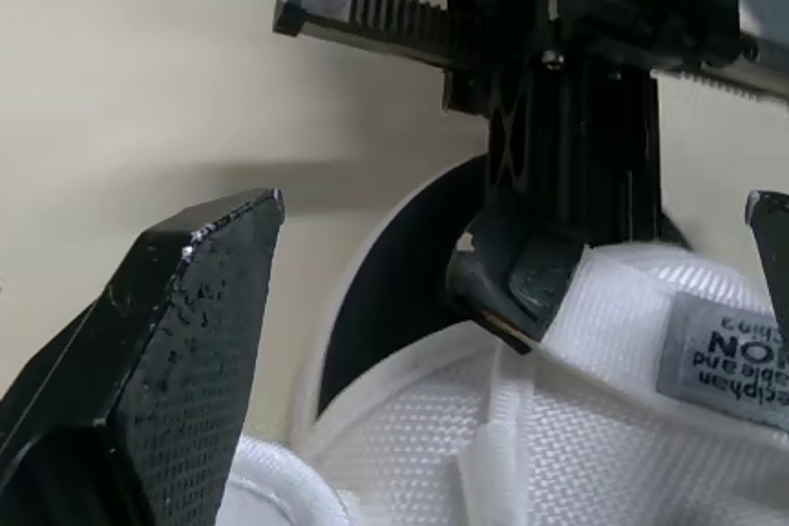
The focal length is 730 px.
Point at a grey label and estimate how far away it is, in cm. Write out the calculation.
Pixel: (725, 364)
Endpoints: (729, 413), (758, 315)
Apparent span = √((758 − 729)² + (413 − 315)²) = 102 px
Actual span ≈ 1.5 cm
Distance from the camera = focal length × actual span / apparent span = 730 × 1.5 / 102 = 10.7 cm
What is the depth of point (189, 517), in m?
0.07
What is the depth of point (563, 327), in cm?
11.0
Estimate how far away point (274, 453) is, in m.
0.10
